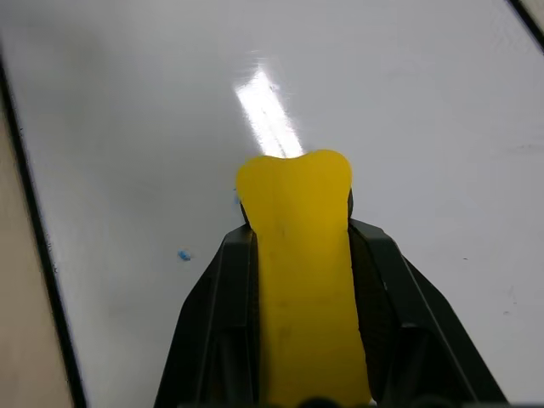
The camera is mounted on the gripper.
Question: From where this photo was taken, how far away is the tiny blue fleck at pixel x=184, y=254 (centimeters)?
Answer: 11.9

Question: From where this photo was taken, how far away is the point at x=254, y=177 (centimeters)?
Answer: 9.4

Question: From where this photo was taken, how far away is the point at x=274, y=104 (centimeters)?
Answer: 13.4

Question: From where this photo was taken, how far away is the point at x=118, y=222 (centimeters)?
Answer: 12.3

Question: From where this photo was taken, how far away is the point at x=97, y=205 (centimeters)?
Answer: 12.4

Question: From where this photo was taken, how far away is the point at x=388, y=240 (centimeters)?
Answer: 7.8

